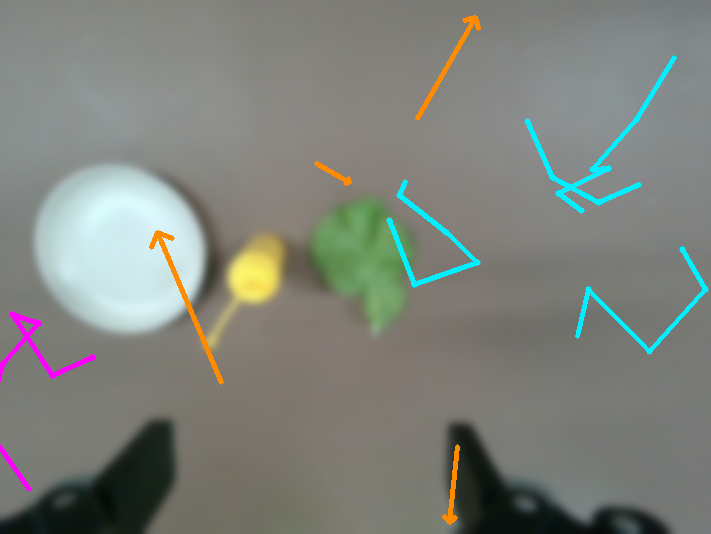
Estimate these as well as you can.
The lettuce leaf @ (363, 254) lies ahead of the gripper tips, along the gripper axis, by 389 millimeters.
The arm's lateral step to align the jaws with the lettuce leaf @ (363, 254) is 35 millimeters right.
